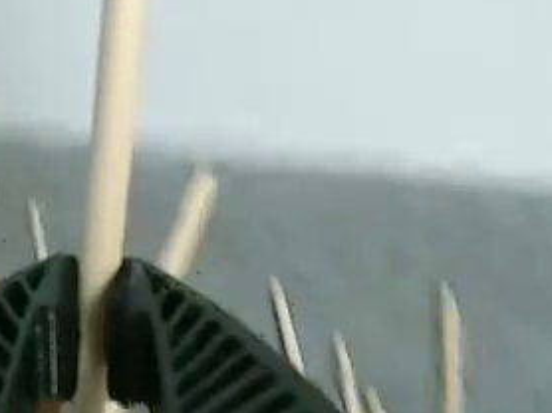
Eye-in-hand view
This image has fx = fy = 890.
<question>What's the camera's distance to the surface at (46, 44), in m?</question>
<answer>It's about 0.495 m away.</answer>
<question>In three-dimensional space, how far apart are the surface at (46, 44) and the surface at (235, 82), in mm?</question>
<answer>It's about 111 mm.</answer>
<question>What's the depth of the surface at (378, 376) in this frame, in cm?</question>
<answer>That's 44.9 cm.</answer>
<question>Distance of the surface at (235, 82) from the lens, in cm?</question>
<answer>The camera is 51.0 cm from the surface at (235, 82).</answer>
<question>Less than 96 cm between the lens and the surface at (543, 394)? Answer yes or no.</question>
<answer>Yes.</answer>
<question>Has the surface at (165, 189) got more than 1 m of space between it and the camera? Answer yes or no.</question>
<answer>No.</answer>
